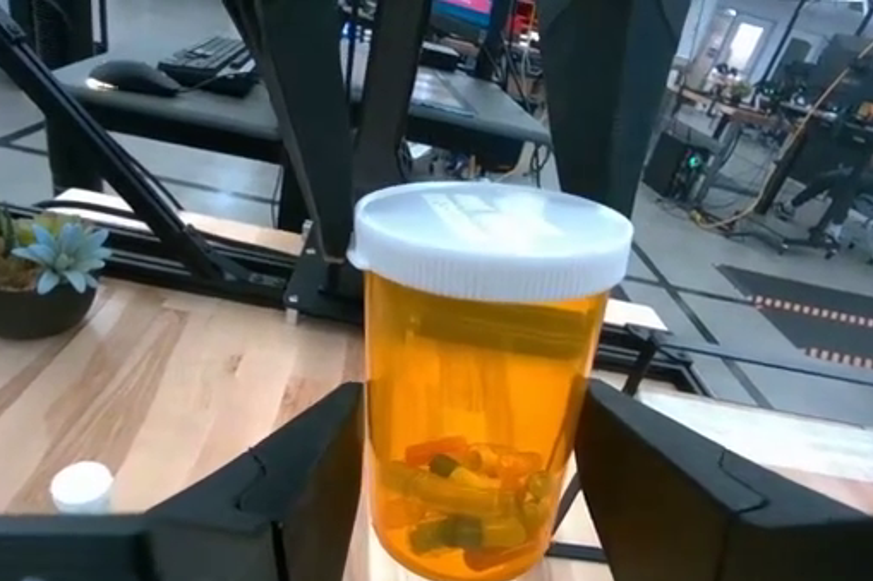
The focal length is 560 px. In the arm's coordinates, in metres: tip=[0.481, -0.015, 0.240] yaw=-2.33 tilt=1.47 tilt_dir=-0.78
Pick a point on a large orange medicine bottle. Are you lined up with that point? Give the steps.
Large orange medicine bottle: at (484, 403)
Going straight down, the gripper lands at: (468, 405)
Gap right in the image ≈ -0.003 m
Gap up in the image ≈ -0.020 m
Image right, in the arm's axes = (cos(yaw), sin(yaw)) = (cos(-2.33), sin(-2.33)) = (-0.688, -0.725)
Image up, in the arm's axes = (-sin(yaw), cos(yaw)) = (0.725, -0.688)
Move = gap right × image right + gap up × image up = -0.003 × (-0.688, -0.725) + (-0.020) × (0.725, -0.688) = (-0.012, 0.016) m
Target = tip + move = (0.481, -0.015) + (-0.012, 0.016) = (0.469, 0.001) m
Distance to move = √((-0.012)² + 0.016²) = 0.02000 m
Lined up (within 0.02 m)? 0.02000 ≥ 0.02, so no
